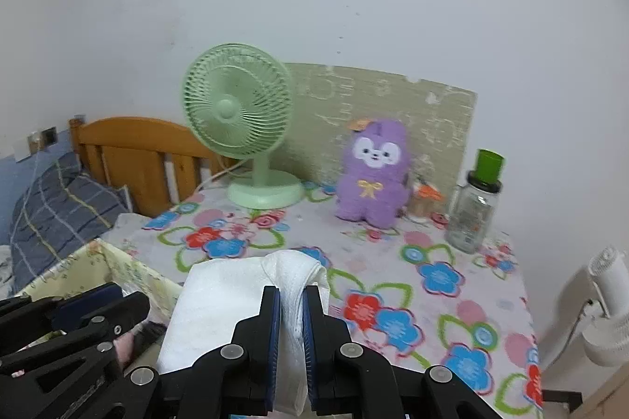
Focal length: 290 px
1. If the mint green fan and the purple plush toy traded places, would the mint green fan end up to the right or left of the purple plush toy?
right
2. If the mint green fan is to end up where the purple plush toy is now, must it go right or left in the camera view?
right
